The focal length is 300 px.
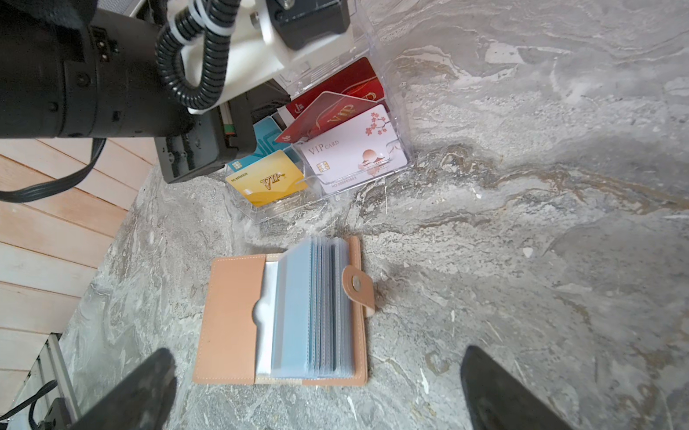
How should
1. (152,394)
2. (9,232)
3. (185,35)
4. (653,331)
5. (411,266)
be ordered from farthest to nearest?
(9,232) > (411,266) > (653,331) > (185,35) > (152,394)

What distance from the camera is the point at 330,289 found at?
0.229 meters

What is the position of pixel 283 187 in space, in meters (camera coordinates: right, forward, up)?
(-0.070, 0.323, 0.029)

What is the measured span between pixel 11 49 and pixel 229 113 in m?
0.085

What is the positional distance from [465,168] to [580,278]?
94 millimetres

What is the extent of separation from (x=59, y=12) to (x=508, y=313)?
0.255 m

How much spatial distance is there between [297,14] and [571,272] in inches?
7.52

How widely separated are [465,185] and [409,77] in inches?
5.36

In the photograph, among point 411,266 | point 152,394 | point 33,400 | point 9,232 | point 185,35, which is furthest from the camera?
point 9,232

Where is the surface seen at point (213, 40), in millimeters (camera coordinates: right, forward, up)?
(-51, 106, 64)

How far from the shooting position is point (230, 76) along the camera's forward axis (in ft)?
0.445

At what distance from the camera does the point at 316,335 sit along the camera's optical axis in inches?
8.29

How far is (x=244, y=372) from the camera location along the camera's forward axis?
0.249 m

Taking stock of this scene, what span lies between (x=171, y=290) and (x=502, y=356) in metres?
0.393

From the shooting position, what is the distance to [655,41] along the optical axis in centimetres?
20.1

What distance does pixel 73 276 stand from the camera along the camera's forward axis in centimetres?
60.5

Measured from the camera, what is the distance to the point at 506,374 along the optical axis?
0.286 feet

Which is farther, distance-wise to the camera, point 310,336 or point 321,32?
point 310,336

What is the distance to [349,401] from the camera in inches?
8.51

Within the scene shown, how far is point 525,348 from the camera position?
0.585 feet

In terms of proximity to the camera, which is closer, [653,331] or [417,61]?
[653,331]

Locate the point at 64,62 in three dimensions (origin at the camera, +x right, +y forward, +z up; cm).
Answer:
(-11.0, 10.2, 5.6)

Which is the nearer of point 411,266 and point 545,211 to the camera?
point 545,211
